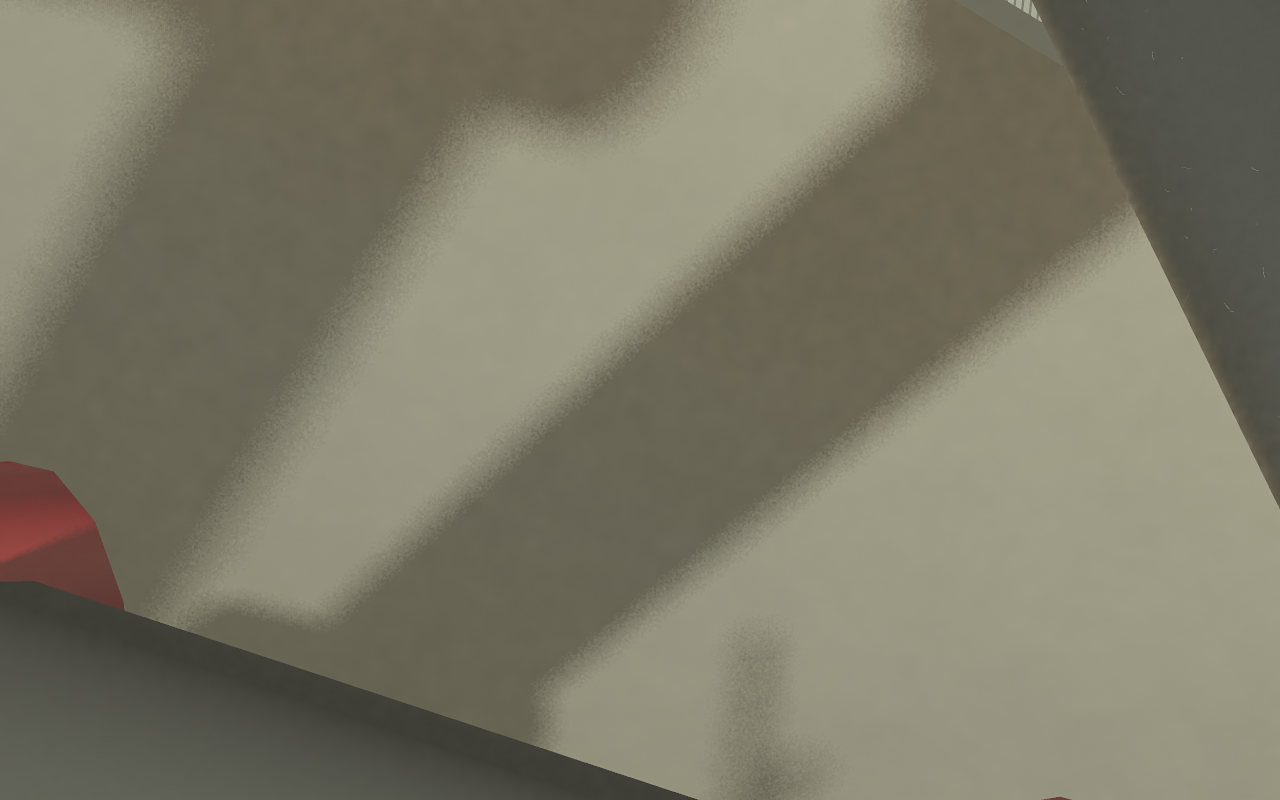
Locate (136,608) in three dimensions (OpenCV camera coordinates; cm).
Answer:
(-26.4, 10.9, 167.4)

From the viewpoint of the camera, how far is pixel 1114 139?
880 mm

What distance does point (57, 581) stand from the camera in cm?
72.5

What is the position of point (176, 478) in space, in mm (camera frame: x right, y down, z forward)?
(-232, 39, 1598)

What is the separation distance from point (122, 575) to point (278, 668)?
97.4cm

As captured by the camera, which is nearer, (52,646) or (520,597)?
(52,646)

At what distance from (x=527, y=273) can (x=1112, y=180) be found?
273 millimetres

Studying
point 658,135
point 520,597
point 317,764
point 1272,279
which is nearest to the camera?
point 317,764

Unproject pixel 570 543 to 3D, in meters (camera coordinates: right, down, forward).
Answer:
(-0.035, 0.071, 1.588)

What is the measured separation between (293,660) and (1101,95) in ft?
2.913

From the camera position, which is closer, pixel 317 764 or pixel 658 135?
pixel 317 764

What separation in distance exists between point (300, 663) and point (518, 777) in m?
1.027

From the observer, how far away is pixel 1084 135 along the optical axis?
1.359 m

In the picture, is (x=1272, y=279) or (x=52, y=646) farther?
(x=1272, y=279)

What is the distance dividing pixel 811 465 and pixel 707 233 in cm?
15.1

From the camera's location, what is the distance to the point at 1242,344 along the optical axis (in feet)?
2.704

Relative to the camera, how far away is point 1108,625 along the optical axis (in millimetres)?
1572

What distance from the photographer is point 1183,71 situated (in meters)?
0.855

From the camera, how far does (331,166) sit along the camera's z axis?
1435 millimetres

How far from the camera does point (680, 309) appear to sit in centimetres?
146.5

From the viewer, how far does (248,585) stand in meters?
1.648

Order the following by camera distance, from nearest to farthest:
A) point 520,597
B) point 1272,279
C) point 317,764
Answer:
1. point 317,764
2. point 1272,279
3. point 520,597

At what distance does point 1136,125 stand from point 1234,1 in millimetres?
42
